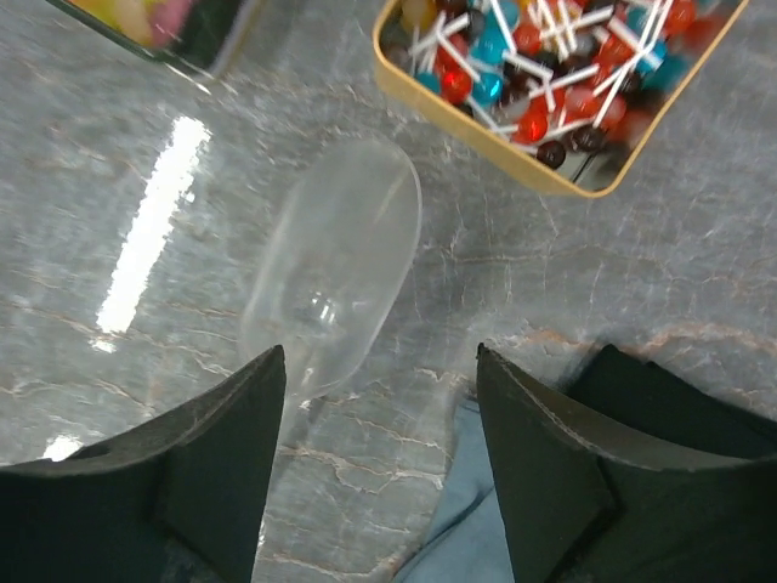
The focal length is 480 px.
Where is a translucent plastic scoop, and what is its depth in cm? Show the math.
Location: (341, 249)
Edges: (269, 244), (395, 297)
Size in the image = √((395 - 269)² + (297 - 244)²) = 137 px
Real size ≈ 7.0 cm
Depth = focal length × real size / size in the image = 480 × 7.0 / 137 = 24.5 cm
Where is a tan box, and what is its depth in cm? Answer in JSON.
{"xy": [395, 81], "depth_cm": 19.2}
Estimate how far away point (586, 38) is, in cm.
20.6
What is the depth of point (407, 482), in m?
0.27
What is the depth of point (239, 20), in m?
0.20
